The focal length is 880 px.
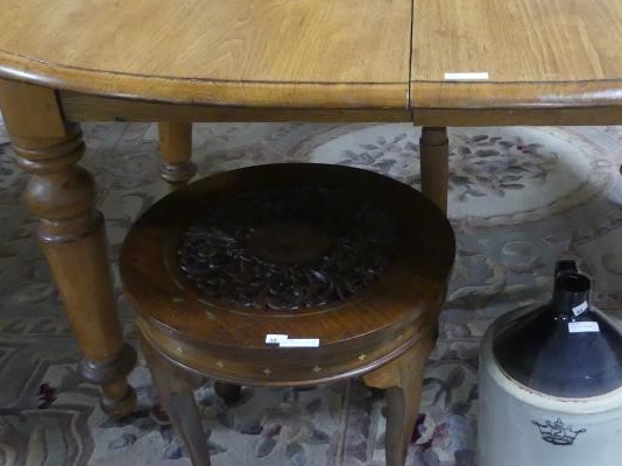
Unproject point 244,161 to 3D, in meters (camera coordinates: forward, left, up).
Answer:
(2.20, 0.16, 0.18)

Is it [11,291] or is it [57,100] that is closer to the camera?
[57,100]

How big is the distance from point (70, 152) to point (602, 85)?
67cm

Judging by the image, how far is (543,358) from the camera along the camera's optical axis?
3.67 feet

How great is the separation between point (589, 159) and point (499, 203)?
0.33m

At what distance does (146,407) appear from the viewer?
150cm

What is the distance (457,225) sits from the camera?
191 centimetres

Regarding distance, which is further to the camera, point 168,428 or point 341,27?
point 168,428

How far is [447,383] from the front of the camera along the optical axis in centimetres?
149

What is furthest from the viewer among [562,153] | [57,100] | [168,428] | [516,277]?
[562,153]

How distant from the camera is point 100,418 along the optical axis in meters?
1.49

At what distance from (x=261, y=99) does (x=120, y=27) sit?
0.25 metres

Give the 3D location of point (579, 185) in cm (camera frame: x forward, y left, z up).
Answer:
(203, -63, 11)

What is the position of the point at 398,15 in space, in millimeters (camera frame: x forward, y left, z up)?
(1024, -104, 257)

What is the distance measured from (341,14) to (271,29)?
0.30ft

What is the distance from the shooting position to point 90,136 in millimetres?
2406

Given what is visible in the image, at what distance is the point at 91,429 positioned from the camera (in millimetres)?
1472

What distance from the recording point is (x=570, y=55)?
2.95 ft

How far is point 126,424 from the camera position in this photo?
147cm

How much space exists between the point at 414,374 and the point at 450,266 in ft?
0.47

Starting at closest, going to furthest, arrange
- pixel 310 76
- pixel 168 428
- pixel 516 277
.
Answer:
pixel 310 76 < pixel 168 428 < pixel 516 277

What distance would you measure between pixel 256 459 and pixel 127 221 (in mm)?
783

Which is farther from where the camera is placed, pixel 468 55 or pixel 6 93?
pixel 6 93
